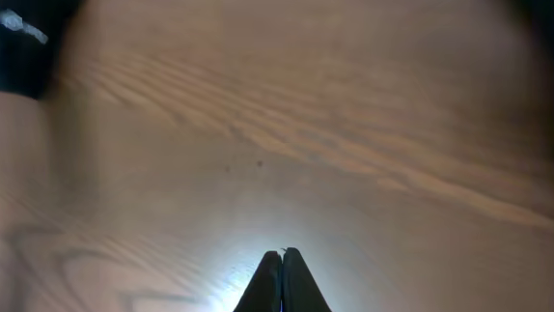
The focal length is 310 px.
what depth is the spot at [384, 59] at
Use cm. 33.7 cm
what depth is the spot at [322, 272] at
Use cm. 31.4 cm
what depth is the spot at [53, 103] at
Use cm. 45.2 cm
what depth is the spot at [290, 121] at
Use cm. 35.2 cm
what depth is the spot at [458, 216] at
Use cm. 29.1 cm
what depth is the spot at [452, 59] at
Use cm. 31.8 cm
